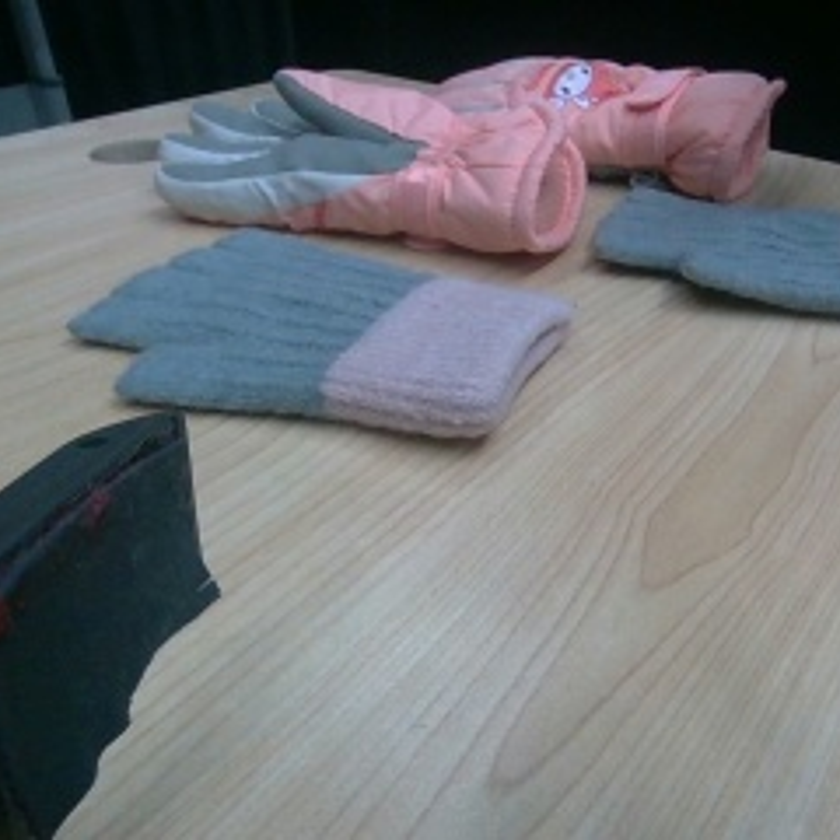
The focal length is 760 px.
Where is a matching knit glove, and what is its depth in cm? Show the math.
Pixel: (278, 323)
Endpoints: (98, 304), (547, 355)
Apparent span = √((547 − 98)² + (355 − 304)²) = 452 px
Physical span ≈ 15.6 cm
Distance = focal length × physical span / apparent span = 760 × 15.6 / 452 = 26.2 cm
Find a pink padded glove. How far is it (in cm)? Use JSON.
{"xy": [673, 124], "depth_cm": 36.3}
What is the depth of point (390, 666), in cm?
15.4
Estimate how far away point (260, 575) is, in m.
0.173
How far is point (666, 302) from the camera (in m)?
0.292
